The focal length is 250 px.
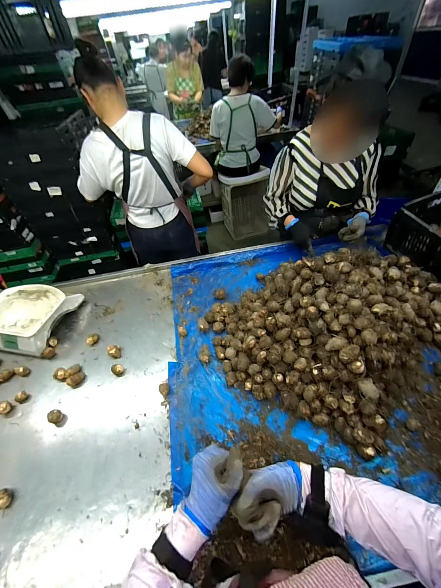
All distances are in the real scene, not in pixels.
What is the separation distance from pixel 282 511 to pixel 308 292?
533 mm

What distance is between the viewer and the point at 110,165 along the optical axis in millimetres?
1045

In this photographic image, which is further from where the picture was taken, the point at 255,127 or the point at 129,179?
the point at 255,127

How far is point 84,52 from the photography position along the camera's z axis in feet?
2.88

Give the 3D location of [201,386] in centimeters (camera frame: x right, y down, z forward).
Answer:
(-6.2, 29.3, 78.4)

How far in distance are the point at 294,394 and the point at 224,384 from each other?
21.1 centimetres

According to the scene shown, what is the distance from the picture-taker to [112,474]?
2.123ft

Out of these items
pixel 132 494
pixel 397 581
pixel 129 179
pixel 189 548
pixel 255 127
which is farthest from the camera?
pixel 255 127

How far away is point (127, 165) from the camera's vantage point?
1058 millimetres

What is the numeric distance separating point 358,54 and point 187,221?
93.5 centimetres

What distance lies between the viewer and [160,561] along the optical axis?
0.34 m

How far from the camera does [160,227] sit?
1.33 metres

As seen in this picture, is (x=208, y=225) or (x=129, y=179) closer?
(x=129, y=179)

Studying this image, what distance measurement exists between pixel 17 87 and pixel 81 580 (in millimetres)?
2131

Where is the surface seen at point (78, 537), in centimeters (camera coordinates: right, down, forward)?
(-32.7, 56.0, 56.9)

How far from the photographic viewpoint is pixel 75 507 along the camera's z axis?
0.61 metres

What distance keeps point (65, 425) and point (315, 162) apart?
1281mm

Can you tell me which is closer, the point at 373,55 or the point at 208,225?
the point at 373,55

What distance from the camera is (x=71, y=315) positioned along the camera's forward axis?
1024 millimetres

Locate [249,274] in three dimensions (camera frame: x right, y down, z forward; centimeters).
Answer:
(12.7, -8.7, 109.0)

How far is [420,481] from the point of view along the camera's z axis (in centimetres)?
57.4

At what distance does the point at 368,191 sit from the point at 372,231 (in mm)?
193

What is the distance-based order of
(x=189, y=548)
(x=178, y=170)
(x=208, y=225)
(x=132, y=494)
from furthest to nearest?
(x=208, y=225)
(x=178, y=170)
(x=132, y=494)
(x=189, y=548)
